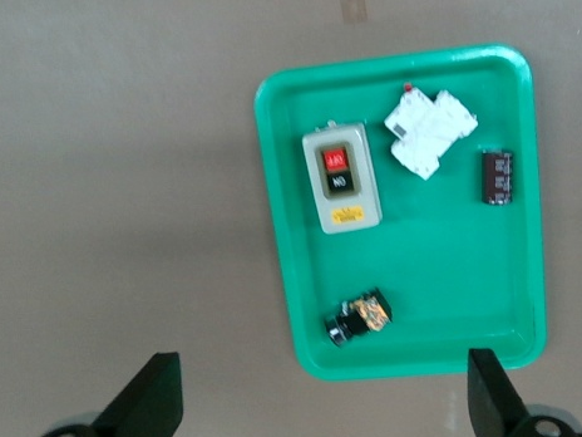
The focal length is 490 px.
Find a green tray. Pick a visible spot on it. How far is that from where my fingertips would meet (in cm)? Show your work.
Where the fingertips would meet: at (327, 360), depth ~ 16.4 cm
Green tray: at (455, 261), depth ~ 51.1 cm
Ahead = object depth - fingertip depth = 51.1 - 16.4 = 34.7 cm
Right of the fingertips ~ 11.4 cm
Down from the fingertips ~ 2.8 cm
Distance = sqrt(ahead**2 + right**2 + down**2) = sqrt(34.7**2 + 11.4**2 + 2.8**2) = 36.6 cm
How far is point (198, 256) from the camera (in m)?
0.54
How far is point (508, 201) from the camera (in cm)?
46.4
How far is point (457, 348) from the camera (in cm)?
51.9
